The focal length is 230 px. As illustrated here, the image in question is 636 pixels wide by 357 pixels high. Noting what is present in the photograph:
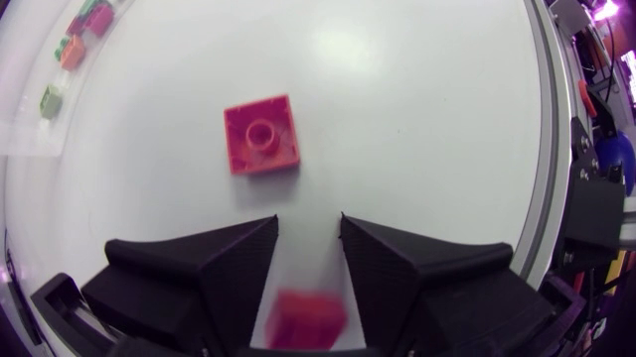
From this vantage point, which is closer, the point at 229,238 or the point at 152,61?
the point at 229,238

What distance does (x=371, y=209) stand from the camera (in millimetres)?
115

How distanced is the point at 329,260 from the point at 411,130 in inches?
3.39

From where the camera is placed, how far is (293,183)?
11.7cm

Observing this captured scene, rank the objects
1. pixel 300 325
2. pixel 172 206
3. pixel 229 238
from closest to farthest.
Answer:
pixel 229 238 → pixel 300 325 → pixel 172 206

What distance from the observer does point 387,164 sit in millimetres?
118

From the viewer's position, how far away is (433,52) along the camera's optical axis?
12.6 cm

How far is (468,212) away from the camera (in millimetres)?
113

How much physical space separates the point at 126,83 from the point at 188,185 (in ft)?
0.353

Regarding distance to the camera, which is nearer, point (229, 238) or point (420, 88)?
point (229, 238)

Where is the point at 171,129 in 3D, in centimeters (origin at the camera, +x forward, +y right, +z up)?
(12.2, -8.6, 2.0)

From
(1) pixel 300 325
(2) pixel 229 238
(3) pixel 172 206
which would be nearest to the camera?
(2) pixel 229 238

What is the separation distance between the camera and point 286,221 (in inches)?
4.52

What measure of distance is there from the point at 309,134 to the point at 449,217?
9.7 centimetres

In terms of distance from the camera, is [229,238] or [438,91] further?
[438,91]

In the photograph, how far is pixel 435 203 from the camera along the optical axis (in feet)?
0.375

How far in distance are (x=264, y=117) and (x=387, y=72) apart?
0.258 ft

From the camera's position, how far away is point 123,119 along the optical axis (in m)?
0.125

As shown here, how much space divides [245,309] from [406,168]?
105 mm

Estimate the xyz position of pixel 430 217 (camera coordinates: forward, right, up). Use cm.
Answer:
(11.3, 7.0, -3.2)

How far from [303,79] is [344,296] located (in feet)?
0.412

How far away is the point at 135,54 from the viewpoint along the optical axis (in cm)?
13.2

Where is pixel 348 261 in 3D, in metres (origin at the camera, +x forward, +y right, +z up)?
(0.092, 0.018, -0.044)
